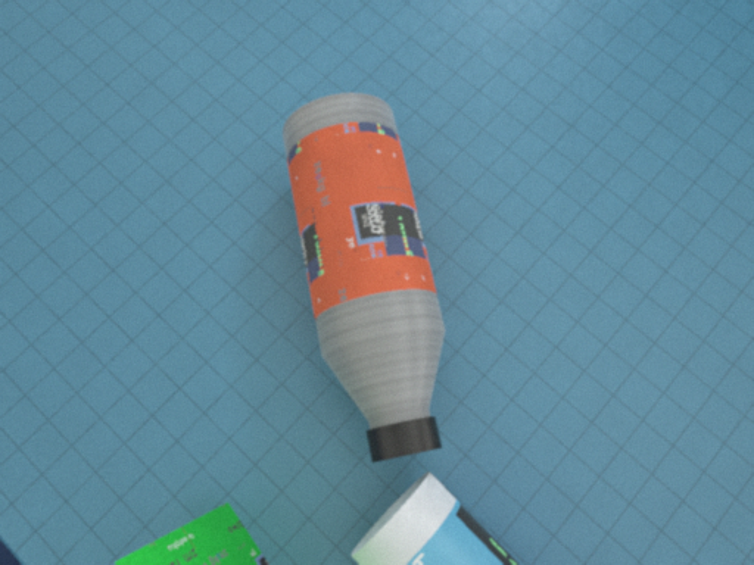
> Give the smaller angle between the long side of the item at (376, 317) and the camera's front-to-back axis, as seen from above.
13°
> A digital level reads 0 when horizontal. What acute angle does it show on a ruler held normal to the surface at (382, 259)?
80°
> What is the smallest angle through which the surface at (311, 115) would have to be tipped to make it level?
26°
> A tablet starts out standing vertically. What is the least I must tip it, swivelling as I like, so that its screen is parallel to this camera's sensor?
73°
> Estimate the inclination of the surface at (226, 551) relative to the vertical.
16°
